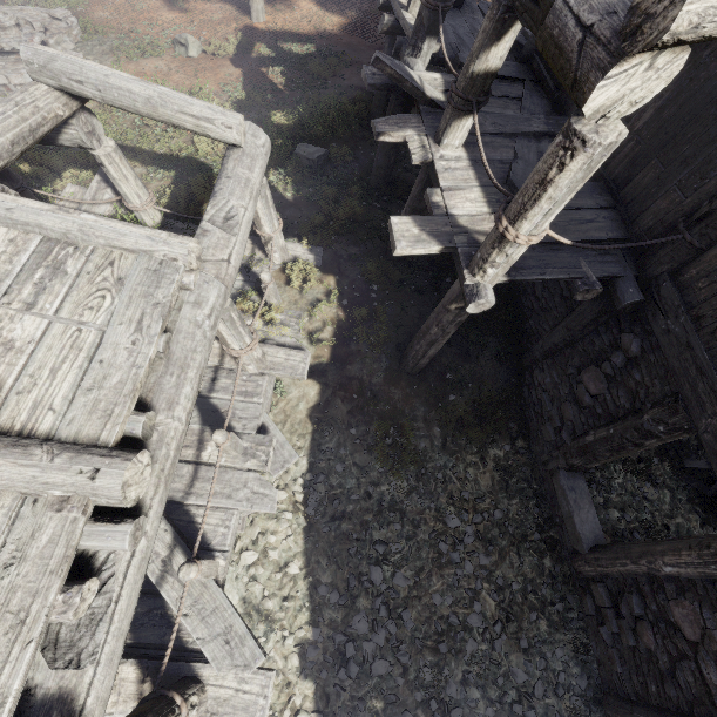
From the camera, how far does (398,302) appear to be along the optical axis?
7.17m

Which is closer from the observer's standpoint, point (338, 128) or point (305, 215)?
point (305, 215)

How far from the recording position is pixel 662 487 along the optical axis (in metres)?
7.26

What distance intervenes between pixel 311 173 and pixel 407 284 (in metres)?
3.99

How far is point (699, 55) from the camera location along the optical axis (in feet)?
13.4

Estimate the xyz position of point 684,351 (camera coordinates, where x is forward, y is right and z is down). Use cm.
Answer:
(421, 360, -8)

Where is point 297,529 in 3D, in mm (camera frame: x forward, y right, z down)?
(6180, -1012, 2822)

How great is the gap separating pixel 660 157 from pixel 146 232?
5.84 m

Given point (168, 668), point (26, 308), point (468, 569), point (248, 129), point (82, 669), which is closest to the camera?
point (82, 669)

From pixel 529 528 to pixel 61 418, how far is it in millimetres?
7046

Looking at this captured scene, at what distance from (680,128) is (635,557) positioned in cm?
510

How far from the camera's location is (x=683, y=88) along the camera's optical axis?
13.9 ft

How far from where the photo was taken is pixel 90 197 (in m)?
7.17

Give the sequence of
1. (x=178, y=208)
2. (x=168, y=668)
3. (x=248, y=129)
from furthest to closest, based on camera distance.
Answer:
(x=178, y=208)
(x=248, y=129)
(x=168, y=668)

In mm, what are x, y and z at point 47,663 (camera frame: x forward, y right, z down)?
(2394, -2011, 1970)

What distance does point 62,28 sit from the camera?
10848 mm

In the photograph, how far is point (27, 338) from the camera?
3.03m

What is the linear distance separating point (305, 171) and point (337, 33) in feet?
25.3

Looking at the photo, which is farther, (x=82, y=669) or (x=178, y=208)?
(x=178, y=208)

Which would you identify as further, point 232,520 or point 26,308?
point 232,520

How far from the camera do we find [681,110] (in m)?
4.25

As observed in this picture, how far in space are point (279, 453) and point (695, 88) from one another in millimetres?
6790

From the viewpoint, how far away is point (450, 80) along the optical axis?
6.11 m
